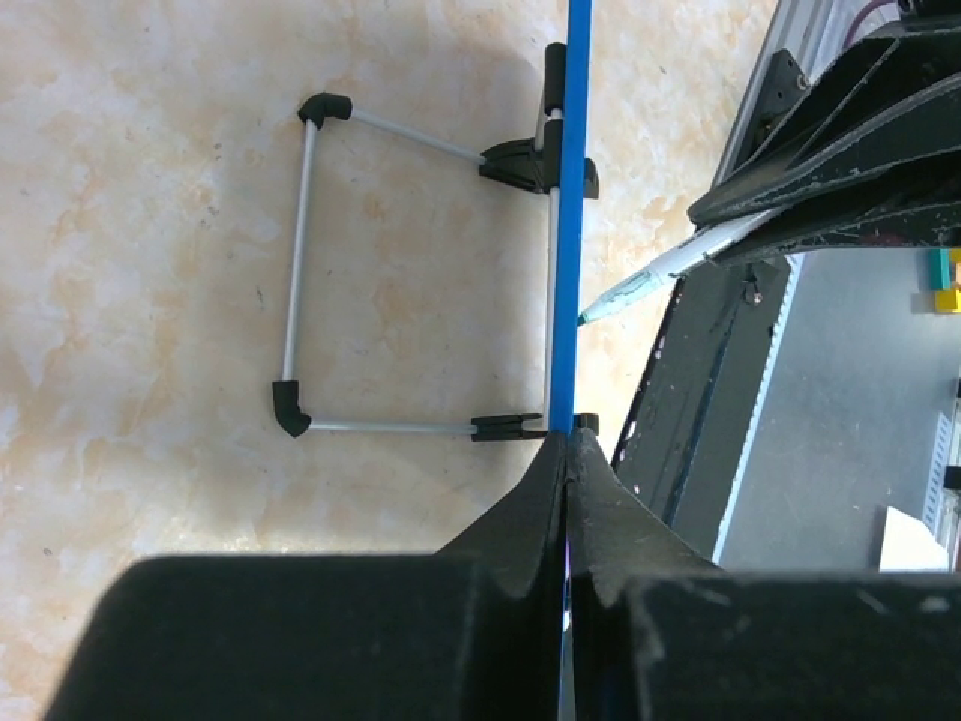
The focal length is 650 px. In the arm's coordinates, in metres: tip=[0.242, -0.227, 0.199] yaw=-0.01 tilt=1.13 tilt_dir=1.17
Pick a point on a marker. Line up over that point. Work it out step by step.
Marker: at (715, 239)
Spot straight below the gripper: (310, 442)
Offset right in the picture ~ 0.073 m
Offset up in the picture ~ 0.067 m
Picture right, in the arm's axes = (cos(yaw), sin(yaw)) = (cos(-0.01), sin(-0.01)) = (1.000, -0.010)
Picture up, in the arm's axes = (-sin(yaw), cos(yaw)) = (0.010, 1.000)
Move = offset right * picture right + offset up * picture up = 0.073 * (1.000, -0.010) + 0.067 * (0.010, 1.000) = (0.074, 0.066) m
Target = tip + move = (0.242, -0.227) + (0.074, 0.066) = (0.316, -0.161) m
Length of the move = sqrt(0.074**2 + 0.066**2) = 0.099 m
Already lined up (within 0.02 m)? 0.099 >= 0.02, so no
